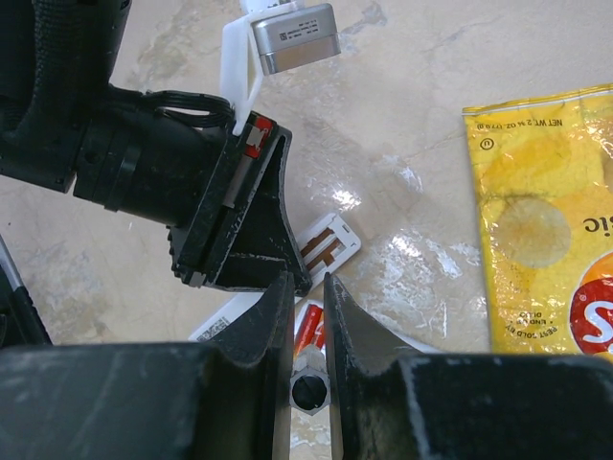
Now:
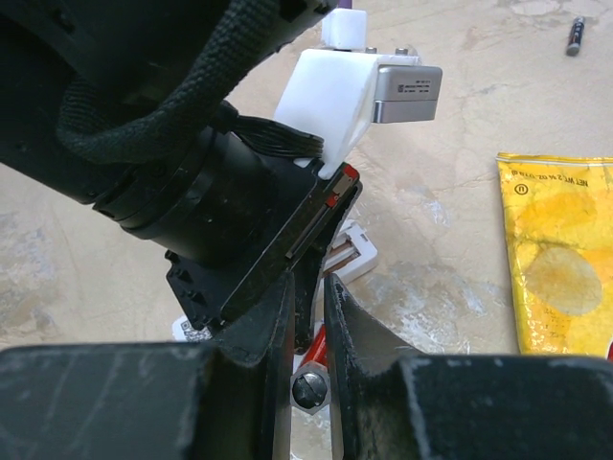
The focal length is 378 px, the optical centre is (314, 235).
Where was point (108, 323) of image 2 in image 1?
[146, 323]
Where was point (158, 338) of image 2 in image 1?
[185, 332]
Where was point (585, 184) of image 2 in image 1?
[559, 123]
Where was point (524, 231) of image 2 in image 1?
[490, 189]
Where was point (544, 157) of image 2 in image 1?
[513, 102]
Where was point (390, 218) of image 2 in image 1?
[366, 194]
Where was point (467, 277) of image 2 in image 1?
[442, 241]
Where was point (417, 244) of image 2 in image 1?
[392, 216]
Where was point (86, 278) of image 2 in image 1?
[124, 288]
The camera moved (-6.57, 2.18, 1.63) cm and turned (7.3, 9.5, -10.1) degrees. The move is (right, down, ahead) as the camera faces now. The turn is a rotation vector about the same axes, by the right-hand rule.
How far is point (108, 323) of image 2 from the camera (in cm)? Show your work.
Same point in image 1: (146, 323)
Lens distortion: small
Corrected for the turn = (146, 323) rotated by (-7.3, -9.5, 10.1) degrees = (36, 345)
Shift in x = 36 - 108 = -72 px
Pixels from centre = 36 - 314 = -278 px
Depth = (focal length * move right - pixels from centre * move ahead) / shift = (378 * (-6.57) - (-278) * 1.63) / (-72) = (-2483.46 - (-453.14)) / (-72) = -2030.32 / (-72) = 28.2 cm
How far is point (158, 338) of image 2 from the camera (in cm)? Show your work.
Same point in image 1: (185, 332)
Lens distortion: small
Corrected for the turn = (185, 332) rotated by (-7.3, -9.5, 10.1) degrees = (81, 362)
Shift in x = 81 - 158 = -77 px
Pixels from centre = 81 - 314 = -233 px
Depth = (focal length * move right - pixels from centre * move ahead) / shift = (378 * (-6.57) - (-233) * 1.63) / (-77) = (-2483.46 - (-379.79)) / (-77) = -2103.67 / (-77) = 27.3 cm
